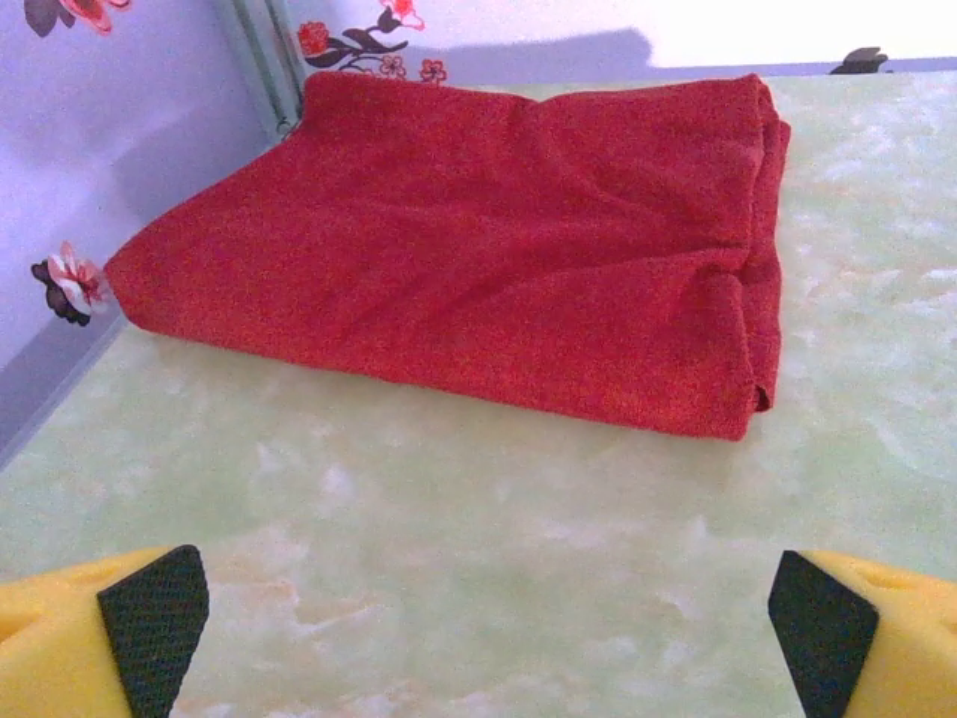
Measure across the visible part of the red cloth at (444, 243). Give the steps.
True size: about 25.7 cm
Opposite edges: (142, 231), (776, 258)
Apparent size = sqrt((776 - 142)^2 + (258 - 231)^2) = 635 px
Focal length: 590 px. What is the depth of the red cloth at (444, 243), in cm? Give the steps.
Depth = focal length * true size / apparent size = 590 * 25.7 / 635 = 23.9 cm
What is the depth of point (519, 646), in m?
0.155
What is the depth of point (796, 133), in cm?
31.0
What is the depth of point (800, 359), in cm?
20.8
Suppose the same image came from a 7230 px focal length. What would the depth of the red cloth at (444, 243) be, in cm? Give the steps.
Depth = focal length * true size / apparent size = 7230 * 25.7 / 635 = 292.6 cm
